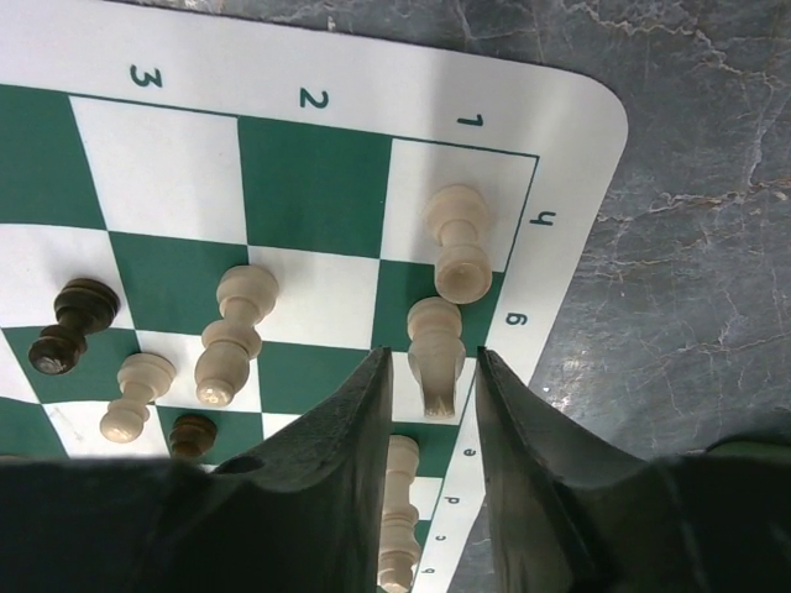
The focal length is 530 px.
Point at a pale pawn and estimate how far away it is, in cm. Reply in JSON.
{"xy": [146, 371], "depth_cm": 16.8}
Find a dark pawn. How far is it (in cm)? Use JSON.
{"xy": [87, 302], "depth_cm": 14.9}
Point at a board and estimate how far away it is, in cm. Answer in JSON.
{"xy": [160, 147], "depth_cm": 12.9}
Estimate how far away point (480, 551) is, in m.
0.277
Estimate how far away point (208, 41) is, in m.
0.115
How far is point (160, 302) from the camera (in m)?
0.159
